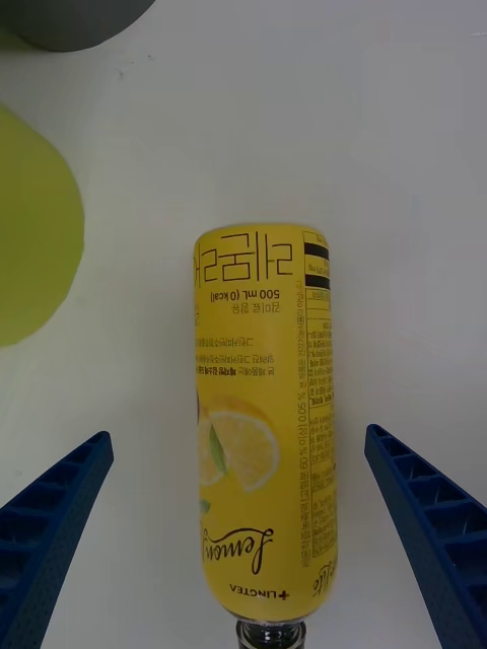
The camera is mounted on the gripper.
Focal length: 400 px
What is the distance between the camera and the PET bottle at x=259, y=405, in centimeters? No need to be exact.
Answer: Looks like 16 centimeters.
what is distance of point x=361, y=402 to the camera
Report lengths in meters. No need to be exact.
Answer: It's roughly 0.21 meters from the lens.
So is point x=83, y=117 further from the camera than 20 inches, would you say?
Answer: No
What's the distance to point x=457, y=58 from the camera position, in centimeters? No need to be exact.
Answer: It's 20 centimeters away.
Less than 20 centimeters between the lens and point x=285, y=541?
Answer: Yes
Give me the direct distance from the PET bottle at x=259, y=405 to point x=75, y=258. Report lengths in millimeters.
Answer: Close to 163 millimeters.
